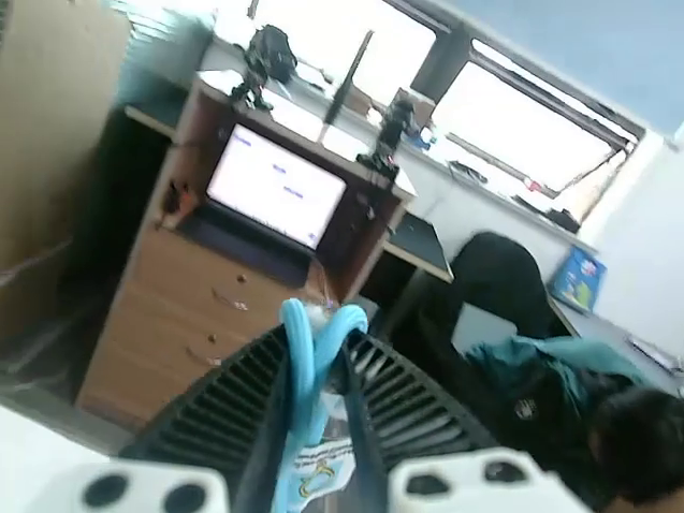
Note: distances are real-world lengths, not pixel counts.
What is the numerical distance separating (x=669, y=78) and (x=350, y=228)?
172.0 centimetres

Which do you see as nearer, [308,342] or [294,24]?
[308,342]

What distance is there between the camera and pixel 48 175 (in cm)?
126.5

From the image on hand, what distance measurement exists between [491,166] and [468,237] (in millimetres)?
369

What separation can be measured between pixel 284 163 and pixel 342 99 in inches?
12.32

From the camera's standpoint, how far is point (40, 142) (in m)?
1.17

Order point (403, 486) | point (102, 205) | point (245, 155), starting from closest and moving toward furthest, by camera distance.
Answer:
point (403, 486) < point (245, 155) < point (102, 205)

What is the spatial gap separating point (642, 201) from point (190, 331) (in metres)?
2.16

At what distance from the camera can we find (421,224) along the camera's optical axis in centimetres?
214.7

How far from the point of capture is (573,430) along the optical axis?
4.064 ft

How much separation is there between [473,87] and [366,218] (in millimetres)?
1236

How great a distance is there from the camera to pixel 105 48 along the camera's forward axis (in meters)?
1.26

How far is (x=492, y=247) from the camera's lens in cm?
210.1

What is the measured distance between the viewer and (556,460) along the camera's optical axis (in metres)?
1.27

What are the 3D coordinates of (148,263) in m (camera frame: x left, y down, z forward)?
(0.471, 0.017, 1.191)

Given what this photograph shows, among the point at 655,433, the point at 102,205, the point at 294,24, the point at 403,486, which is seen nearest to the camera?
the point at 403,486

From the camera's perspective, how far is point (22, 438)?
0.43m

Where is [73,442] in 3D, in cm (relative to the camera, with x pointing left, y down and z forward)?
(25.0, 17.4, 45.7)

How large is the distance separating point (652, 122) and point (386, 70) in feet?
4.01

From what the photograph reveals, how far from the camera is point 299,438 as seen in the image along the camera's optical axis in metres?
0.12

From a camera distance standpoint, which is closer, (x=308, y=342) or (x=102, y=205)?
(x=308, y=342)

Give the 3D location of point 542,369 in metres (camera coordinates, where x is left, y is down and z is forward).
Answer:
(-0.553, 0.312, 1.324)

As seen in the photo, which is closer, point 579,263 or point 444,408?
point 444,408
